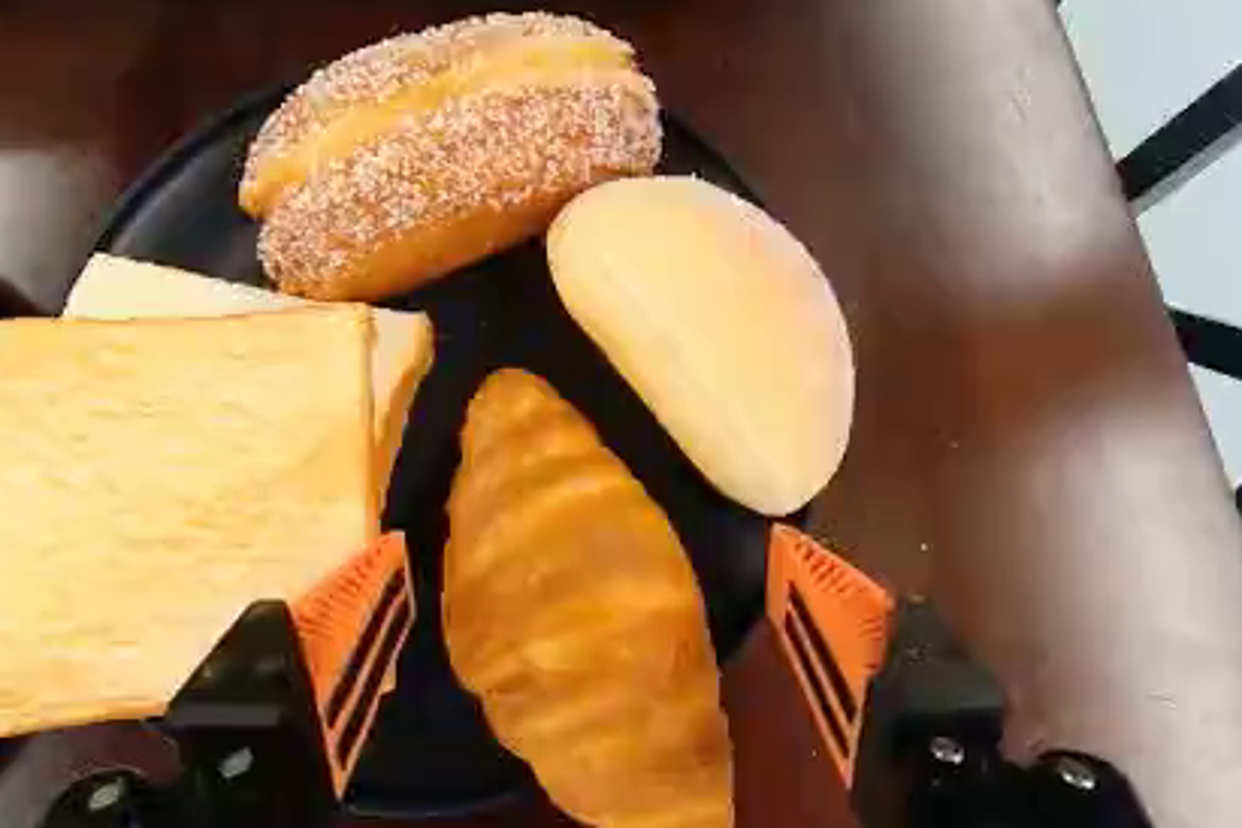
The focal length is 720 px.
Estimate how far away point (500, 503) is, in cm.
19.1
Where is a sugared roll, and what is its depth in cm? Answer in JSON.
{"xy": [454, 149], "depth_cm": 20.7}
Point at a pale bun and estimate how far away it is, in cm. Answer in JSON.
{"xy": [711, 336], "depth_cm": 19.5}
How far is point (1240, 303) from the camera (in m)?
1.041
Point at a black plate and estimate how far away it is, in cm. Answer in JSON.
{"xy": [460, 781], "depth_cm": 20.5}
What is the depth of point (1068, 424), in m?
0.241
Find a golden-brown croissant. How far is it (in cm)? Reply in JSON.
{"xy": [584, 630], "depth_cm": 17.2}
